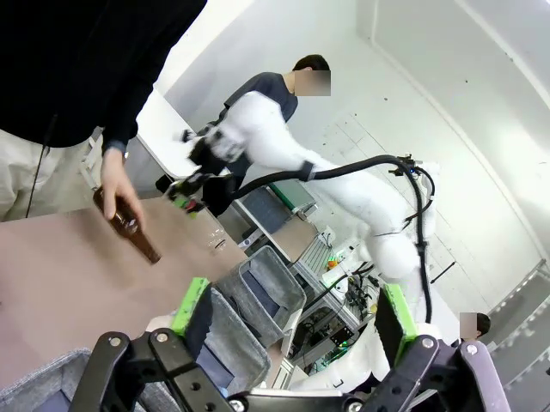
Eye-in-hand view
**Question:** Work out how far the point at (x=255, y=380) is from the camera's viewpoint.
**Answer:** Around 65.3 centimetres.

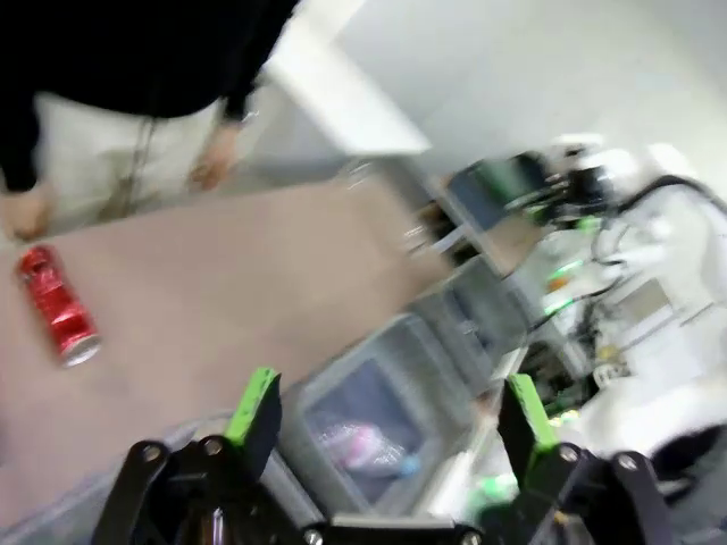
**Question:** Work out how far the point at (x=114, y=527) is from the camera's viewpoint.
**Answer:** Around 7.0 centimetres.

